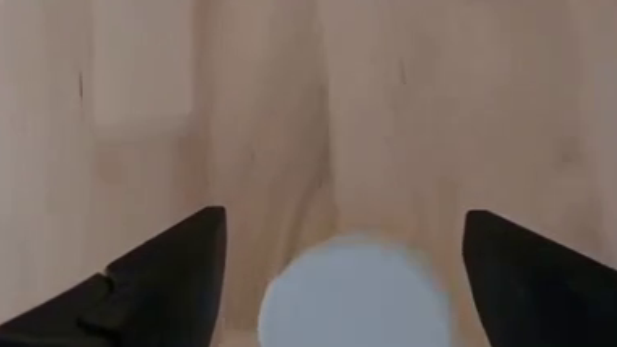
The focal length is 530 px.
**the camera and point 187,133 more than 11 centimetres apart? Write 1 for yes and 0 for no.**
1

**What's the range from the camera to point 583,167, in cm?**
The depth is 19.5 centimetres.

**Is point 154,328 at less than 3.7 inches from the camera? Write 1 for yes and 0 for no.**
1

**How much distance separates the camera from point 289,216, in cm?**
19.9 centimetres or so.

